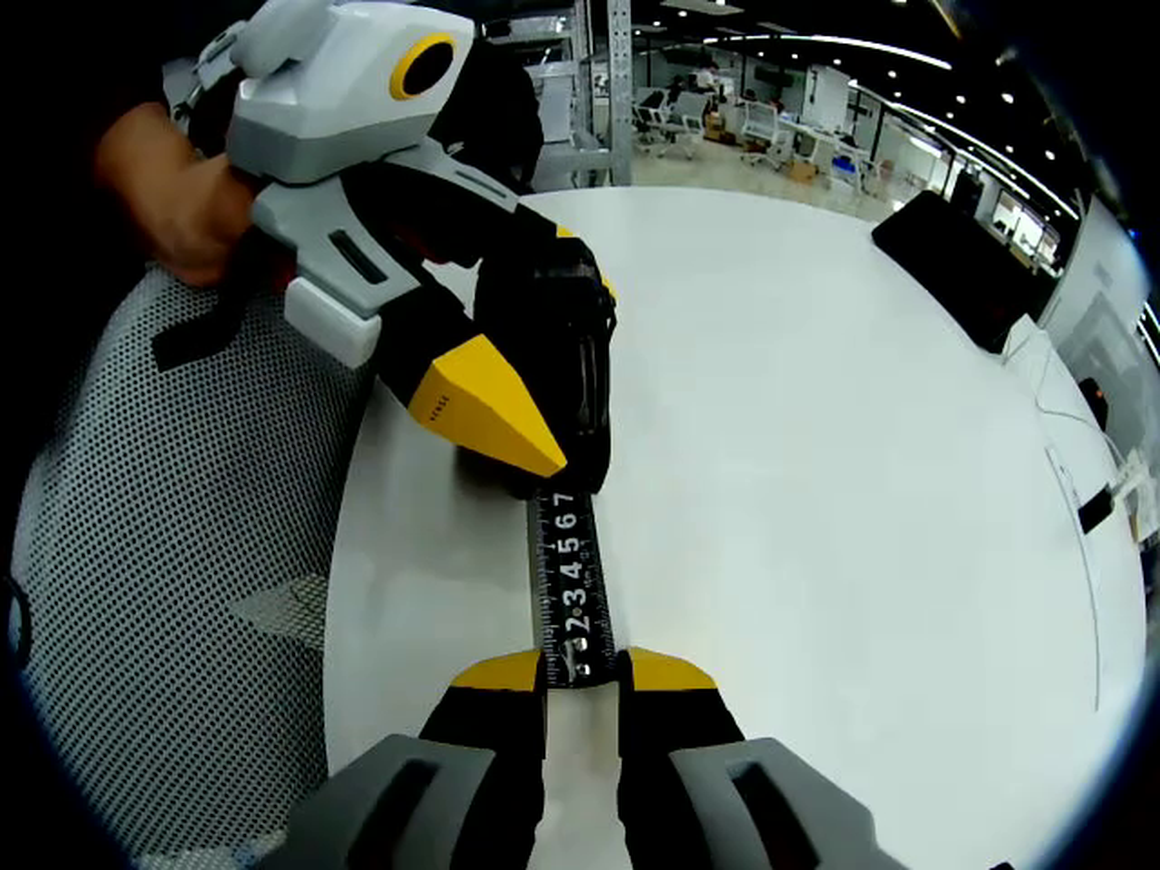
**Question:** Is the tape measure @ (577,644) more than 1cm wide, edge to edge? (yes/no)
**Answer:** yes

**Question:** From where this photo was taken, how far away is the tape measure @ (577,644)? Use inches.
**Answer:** 4.3

